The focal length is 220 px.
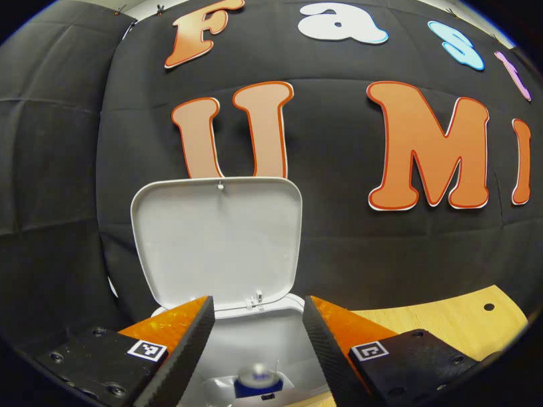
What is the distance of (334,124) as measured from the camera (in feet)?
1.416

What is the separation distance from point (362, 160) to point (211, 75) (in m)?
0.480

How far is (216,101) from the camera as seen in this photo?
1.575 ft

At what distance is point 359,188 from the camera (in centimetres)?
45.6

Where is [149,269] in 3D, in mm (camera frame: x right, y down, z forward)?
(-155, 98, 231)

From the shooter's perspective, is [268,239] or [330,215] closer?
[268,239]

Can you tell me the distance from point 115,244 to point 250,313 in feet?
1.905

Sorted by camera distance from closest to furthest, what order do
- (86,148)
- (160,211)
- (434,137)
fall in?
1. (160,211)
2. (434,137)
3. (86,148)

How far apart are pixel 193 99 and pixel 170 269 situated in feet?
1.663

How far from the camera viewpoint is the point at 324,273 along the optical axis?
0.548m

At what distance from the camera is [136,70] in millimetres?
509

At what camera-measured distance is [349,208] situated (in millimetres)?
476

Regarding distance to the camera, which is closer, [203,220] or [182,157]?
[203,220]

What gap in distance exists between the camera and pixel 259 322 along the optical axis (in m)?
0.322

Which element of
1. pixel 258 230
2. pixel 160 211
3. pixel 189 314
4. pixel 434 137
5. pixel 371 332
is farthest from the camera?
pixel 434 137

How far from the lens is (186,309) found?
115 mm

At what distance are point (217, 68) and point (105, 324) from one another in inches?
41.49

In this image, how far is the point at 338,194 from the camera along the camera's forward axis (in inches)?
18.63

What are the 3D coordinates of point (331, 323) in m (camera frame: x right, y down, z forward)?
(0.035, 0.076, 0.098)

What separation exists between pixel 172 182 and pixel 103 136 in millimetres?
611

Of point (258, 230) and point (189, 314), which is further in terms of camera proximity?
point (258, 230)

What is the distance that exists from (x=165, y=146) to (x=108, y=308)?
27.43 inches

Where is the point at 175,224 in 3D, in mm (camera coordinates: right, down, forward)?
(-112, 28, 232)
